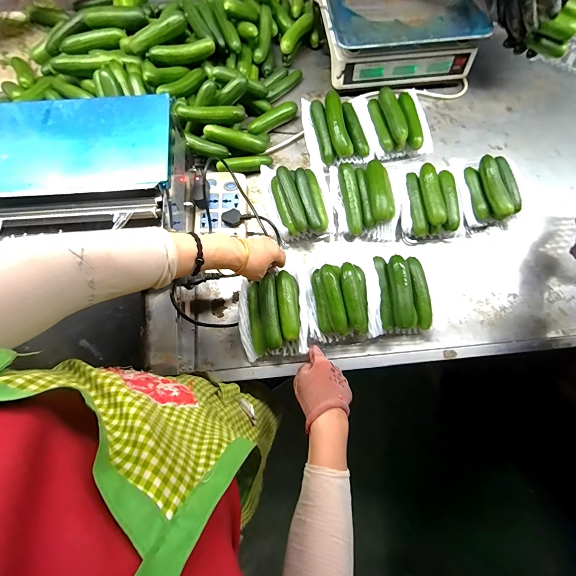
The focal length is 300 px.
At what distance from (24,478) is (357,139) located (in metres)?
0.698

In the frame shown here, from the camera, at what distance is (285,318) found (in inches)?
19.41

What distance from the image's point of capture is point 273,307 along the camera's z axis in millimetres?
494

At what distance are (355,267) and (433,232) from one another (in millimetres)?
181

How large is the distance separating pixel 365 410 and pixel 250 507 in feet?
4.809

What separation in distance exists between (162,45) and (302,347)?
2.096 feet

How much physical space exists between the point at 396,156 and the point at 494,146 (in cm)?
23.8

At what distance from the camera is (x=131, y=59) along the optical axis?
0.604 m

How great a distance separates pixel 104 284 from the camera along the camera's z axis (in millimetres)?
302

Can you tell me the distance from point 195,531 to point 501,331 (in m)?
0.599

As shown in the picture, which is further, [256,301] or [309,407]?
[256,301]

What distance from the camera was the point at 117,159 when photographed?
0.453 m

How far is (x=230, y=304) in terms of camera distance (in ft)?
1.872

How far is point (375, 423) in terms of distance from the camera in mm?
1679

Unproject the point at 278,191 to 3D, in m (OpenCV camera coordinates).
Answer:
(-0.018, -0.188, 0.580)

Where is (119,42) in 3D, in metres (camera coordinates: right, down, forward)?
(-0.341, -0.497, 0.602)

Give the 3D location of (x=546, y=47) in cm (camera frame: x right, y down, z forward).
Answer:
(52.9, -49.4, 61.0)

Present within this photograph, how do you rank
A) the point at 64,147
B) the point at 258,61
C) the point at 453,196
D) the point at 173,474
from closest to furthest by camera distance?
the point at 173,474 < the point at 64,147 < the point at 453,196 < the point at 258,61

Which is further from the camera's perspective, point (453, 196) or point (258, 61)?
point (258, 61)

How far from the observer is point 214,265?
0.403 m

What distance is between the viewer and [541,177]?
658mm

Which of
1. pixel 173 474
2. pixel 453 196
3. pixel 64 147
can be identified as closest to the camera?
pixel 173 474

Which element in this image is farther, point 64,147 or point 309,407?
point 64,147
